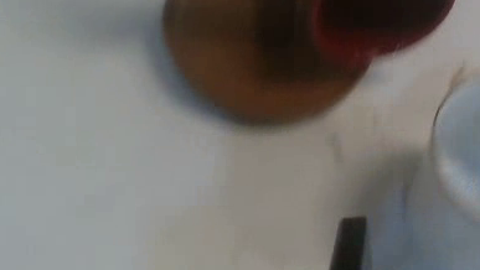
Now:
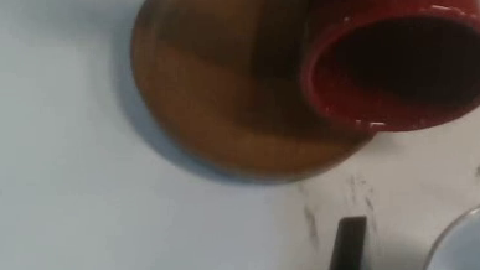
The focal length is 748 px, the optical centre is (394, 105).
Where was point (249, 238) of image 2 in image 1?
[293, 162]
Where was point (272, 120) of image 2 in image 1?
[286, 73]
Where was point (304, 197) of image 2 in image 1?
[324, 128]
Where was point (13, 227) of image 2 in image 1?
[112, 187]
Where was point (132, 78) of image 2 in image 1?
[168, 64]
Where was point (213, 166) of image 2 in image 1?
[250, 116]
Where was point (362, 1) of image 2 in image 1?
out of view
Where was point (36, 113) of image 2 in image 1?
[103, 103]
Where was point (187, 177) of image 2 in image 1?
[233, 128]
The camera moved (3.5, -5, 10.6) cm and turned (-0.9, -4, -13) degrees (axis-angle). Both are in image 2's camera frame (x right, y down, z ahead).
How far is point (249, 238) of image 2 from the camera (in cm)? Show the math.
Same point in image 1: (293, 162)
Lens distortion: small
Without the rotation = (293, 162) rotated by (0.9, 4, 13) degrees = (337, 132)
Shift in y = 132 − 238 = -106 px
Pixels from centre = 132 − 105 = 27 px
Depth = (focal length × move down − pixels from centre × move ahead) ÷ shift = (748 × (-5) − 27 × 10.6) ÷ (-106) = (-3740 − 286.2) ÷ (-106) = -4026.2 ÷ (-106) = 38.0 cm
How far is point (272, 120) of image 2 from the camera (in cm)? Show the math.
Same point in image 1: (286, 73)
Lens distortion: small
Without the rotation = (286, 73) rotated by (0.9, 4, 13) degrees = (350, 44)
Shift in x = 350 − 272 = 78 px
Pixels from centre = 350 − 394 = -44 px
Depth = (focal length × move right − pixels from centre × move ahead) ÷ shift = (748 × 3.5 − (-44) × 10.6) ÷ 78 = (2618 − (-466.4)) ÷ 78 = 3084.4 ÷ 78 = 39.5 cm
